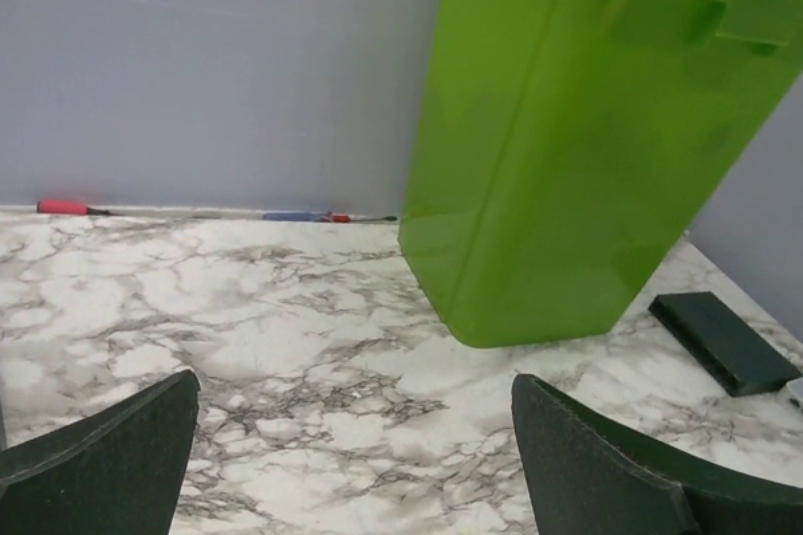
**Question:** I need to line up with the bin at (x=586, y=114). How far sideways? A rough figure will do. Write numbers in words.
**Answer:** right by seventeen centimetres

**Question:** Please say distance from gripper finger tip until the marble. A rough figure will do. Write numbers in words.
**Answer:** thirty-one centimetres

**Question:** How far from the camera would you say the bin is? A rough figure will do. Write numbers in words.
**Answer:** forty-one centimetres

